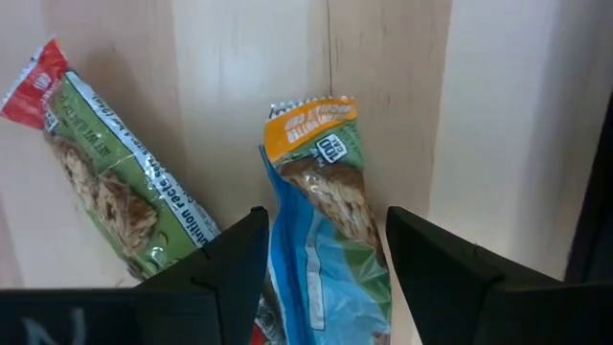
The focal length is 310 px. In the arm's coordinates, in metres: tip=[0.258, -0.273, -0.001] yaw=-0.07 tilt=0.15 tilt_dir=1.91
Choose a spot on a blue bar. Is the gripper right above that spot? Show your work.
Blue bar: pixel (326, 220)
Spot straight below the gripper: (334, 224)
Offset right in the picture ≈ -0.003 m
Offset up in the picture ≈ 0.008 m
Picture right, in the arm's axes = (cos(yaw), sin(yaw)) = (cos(-0.07), sin(-0.07)) = (0.998, -0.070)
Picture up, in the arm's axes = (-sin(yaw), cos(yaw)) = (0.070, 0.998)
Move = offset right × picture right + offset up × picture up = -0.003 × (0.998, -0.070) + 0.008 × (0.070, 0.998) = (-0.002, 0.008) m
Goal = tip + move = (0.258, -0.273) + (-0.002, 0.008) = (0.256, -0.265) m
Distance to move = √((-0.002)² + 0.008²) = 0.008 m
Lined up (within 0.02 m)? 0.008 < 0.02, so yes
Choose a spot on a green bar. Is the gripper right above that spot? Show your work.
Green bar: pixel (109, 195)
Spot straight below the gripper: (334, 224)
Offset right in the picture ≈ -0.071 m
Offset up in the picture ≈ 0.013 m
Picture right, in the arm's axes = (cos(yaw), sin(yaw)) = (cos(-0.07), sin(-0.07)) = (0.998, -0.070)
Picture up, in the arm's axes = (-sin(yaw), cos(yaw)) = (0.070, 0.998)
Move = offset right × picture right + offset up × picture up = -0.071 × (0.998, -0.070) + 0.013 × (0.070, 0.998) = (-0.070, 0.018) m
Goal = tip + move = (0.258, -0.273) + (-0.070, 0.018) = (0.188, -0.255) m
Distance to move = √((-0.070)² + 0.018²) = 0.072 m
Lined up (within 0.02 m)? 0.072 ≥ 0.02, so no
